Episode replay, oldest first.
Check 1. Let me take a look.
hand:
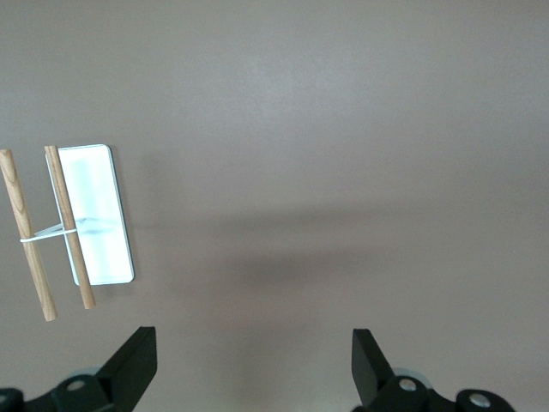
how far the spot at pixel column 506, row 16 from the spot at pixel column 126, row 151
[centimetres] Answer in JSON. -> {"answer_cm": 61.3}
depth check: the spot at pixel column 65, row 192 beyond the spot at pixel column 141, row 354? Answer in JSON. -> {"answer": true}
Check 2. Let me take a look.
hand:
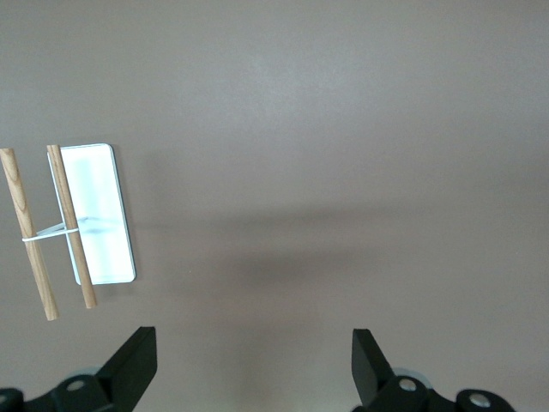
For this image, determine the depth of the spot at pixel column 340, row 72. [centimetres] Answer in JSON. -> {"answer_cm": 50.3}
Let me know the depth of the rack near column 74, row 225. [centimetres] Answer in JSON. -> {"answer_cm": 46.6}
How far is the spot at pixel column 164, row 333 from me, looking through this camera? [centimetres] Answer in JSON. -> {"answer_cm": 60.9}
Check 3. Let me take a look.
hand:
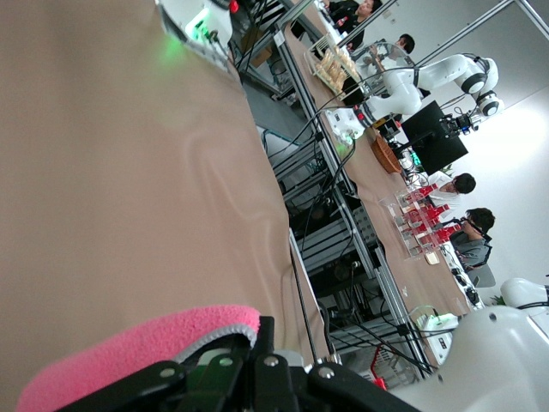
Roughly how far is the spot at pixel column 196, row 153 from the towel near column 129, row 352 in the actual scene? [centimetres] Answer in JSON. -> {"answer_cm": 58.6}
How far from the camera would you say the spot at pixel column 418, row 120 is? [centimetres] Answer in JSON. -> {"answer_cm": 266.1}
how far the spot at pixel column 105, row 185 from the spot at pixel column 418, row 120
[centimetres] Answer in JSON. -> {"answer_cm": 266.3}
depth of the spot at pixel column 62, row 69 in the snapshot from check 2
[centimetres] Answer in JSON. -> {"answer_cm": 51.7}
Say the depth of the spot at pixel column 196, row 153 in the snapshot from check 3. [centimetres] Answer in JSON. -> {"answer_cm": 70.4}
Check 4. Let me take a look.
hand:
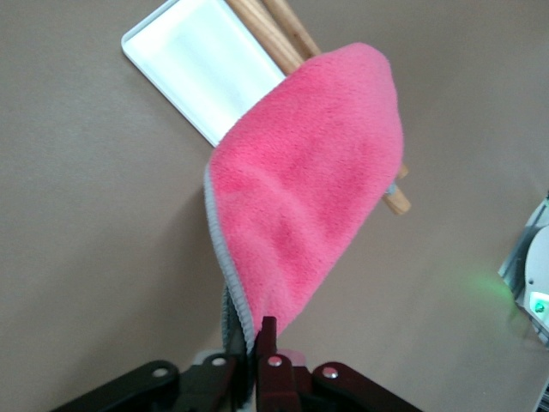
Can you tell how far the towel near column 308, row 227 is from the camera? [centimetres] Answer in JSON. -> {"answer_cm": 17.5}
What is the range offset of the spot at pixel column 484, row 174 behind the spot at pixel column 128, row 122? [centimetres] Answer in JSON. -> {"answer_cm": 21.9}
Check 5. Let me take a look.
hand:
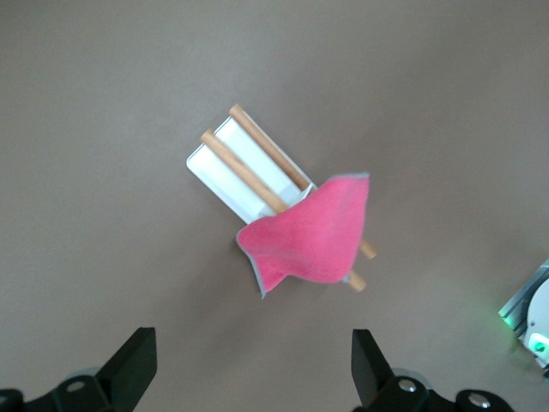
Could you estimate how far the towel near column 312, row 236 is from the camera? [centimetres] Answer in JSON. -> {"answer_cm": 33.5}
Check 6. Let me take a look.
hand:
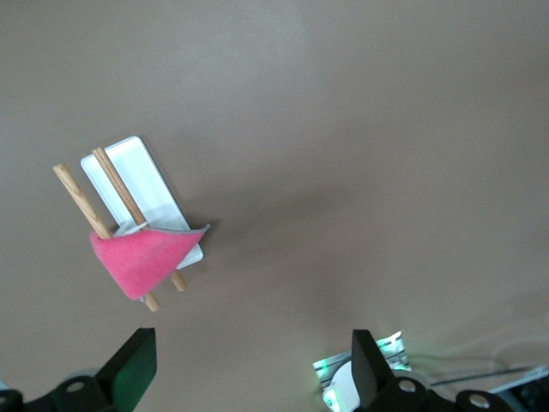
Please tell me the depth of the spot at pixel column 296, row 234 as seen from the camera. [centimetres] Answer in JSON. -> {"answer_cm": 61.2}
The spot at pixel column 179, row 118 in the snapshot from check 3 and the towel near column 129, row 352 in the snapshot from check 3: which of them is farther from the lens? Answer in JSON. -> {"answer": "spot at pixel column 179, row 118 in the snapshot from check 3"}
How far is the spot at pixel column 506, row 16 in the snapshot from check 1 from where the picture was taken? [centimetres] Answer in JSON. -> {"answer_cm": 48.1}
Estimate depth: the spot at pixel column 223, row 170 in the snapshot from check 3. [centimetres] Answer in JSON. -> {"answer_cm": 75.0}
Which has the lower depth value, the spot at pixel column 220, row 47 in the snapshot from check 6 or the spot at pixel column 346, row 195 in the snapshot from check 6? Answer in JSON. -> {"answer": "spot at pixel column 220, row 47 in the snapshot from check 6"}
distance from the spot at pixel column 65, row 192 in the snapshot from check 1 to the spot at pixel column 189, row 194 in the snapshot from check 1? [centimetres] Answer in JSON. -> {"answer_cm": 17.5}
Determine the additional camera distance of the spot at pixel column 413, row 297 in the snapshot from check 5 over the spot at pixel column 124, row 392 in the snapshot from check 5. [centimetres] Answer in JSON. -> {"answer_cm": 42.6}
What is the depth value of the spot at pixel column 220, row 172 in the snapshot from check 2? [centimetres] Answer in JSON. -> {"answer_cm": 54.2}
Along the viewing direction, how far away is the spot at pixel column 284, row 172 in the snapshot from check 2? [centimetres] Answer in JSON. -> {"answer_cm": 53.8}
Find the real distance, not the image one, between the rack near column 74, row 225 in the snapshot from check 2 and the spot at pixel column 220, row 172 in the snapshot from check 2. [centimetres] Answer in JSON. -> {"answer_cm": 22.4}
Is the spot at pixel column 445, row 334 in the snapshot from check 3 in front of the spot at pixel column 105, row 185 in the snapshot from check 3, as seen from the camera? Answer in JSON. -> {"answer": false}
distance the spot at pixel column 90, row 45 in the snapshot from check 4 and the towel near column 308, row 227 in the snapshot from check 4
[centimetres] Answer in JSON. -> {"answer_cm": 23.9}
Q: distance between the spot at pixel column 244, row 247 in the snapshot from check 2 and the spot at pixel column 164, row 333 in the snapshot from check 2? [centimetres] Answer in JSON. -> {"answer_cm": 22.7}
